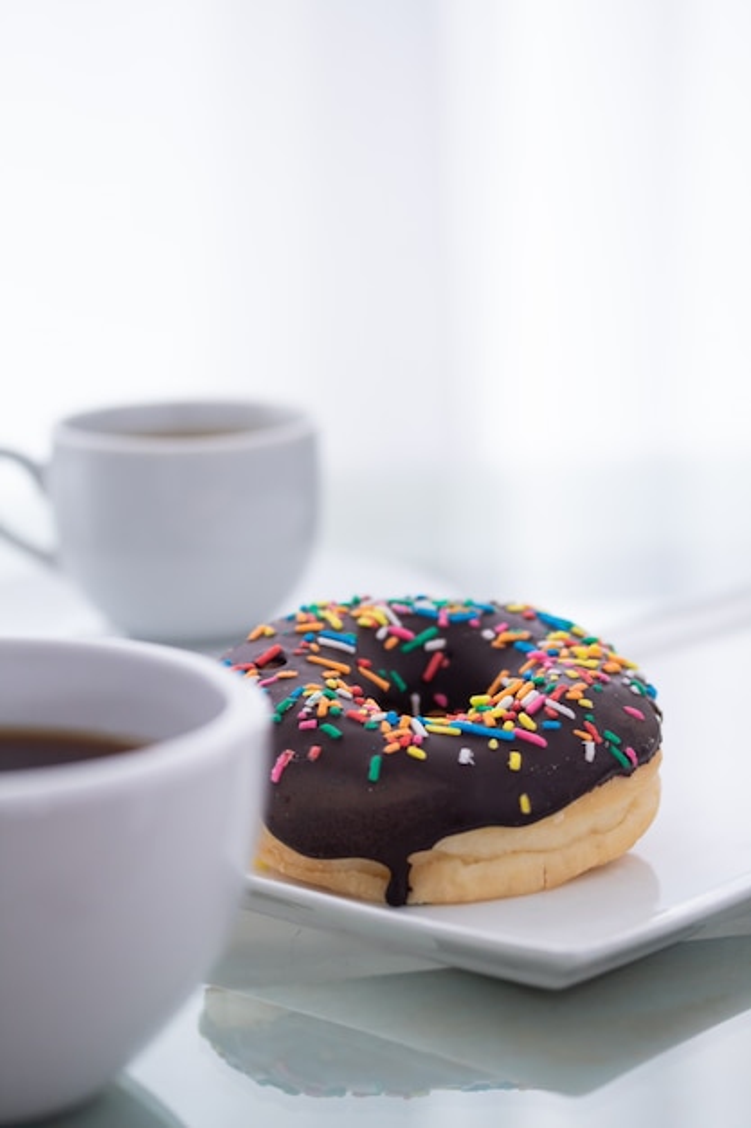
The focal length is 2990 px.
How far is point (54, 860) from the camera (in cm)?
49.0
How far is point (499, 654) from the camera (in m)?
0.675
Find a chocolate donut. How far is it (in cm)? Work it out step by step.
Position in the image: (449, 748)
Endpoints: (276, 734), (658, 766)
Size in the image = sqrt((658 - 276)^2 + (766 - 734)^2) = 383 px
Real size ≈ 7.9 cm
Distance = focal length * real size / size in the image = 2990 * 7.9 / 383 = 61.7 cm
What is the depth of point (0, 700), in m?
0.547
